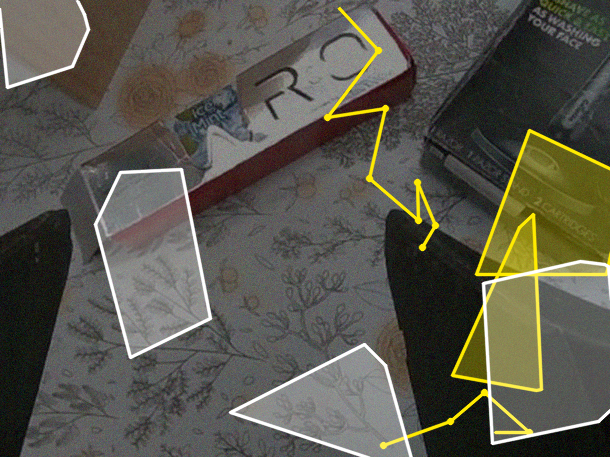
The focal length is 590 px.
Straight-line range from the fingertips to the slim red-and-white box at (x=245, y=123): 6.7 inches.
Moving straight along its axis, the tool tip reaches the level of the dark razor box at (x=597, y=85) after 4.4 inches.
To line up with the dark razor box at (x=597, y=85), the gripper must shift right.
